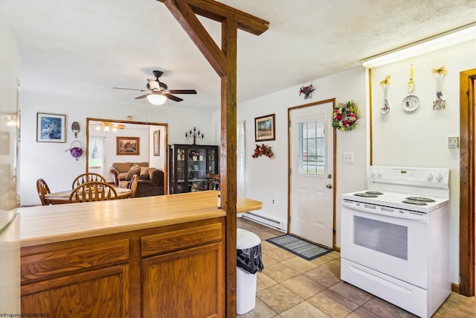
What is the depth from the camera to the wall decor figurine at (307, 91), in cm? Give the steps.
Opposite edges: (299, 95), (314, 88)
Real size across the line of sight ≈ 24.5 cm
Apparent size = sqrt((314 - 299)^2 + (95 - 88)^2) = 17 px
Focal length ≈ 230 px
Distance from the camera = focal length * real size / apparent size = 230 * 24.5 / 17 = 331.5 cm
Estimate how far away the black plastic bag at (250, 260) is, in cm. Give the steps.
Opposite edges: (253, 246), (253, 274)
Real size across the line of sight ≈ 22.8 cm
Apparent size = 274 - 246 = 28 px
Distance from the camera = focal length * real size / apparent size = 230 * 22.8 / 28 = 187.3 cm
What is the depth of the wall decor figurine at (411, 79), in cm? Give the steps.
Opposite edges: (411, 64), (411, 93)
Real size across the line of sight ≈ 29.9 cm
Apparent size = 93 - 64 = 29 px
Distance from the camera = focal length * real size / apparent size = 230 * 29.9 / 29 = 237.1 cm
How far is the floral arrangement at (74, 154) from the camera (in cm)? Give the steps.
Opposite edges: (66, 149), (79, 159)
Real size across the line of sight ≈ 29.6 cm
Apparent size = sqrt((79 - 66)^2 + (159 - 149)^2) = 16 px
Distance from the camera = focal length * real size / apparent size = 230 * 29.6 / 16 = 425.5 cm
